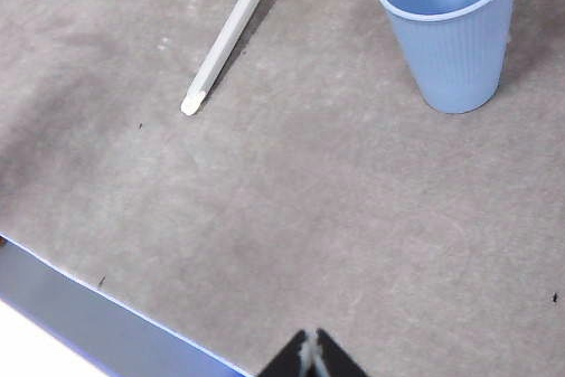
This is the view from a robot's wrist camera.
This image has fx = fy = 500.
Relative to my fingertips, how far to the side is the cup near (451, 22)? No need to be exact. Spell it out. Three inches right.
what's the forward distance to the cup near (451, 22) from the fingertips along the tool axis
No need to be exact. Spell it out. Eight inches.
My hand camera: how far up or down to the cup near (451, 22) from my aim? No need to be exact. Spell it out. Three inches up.
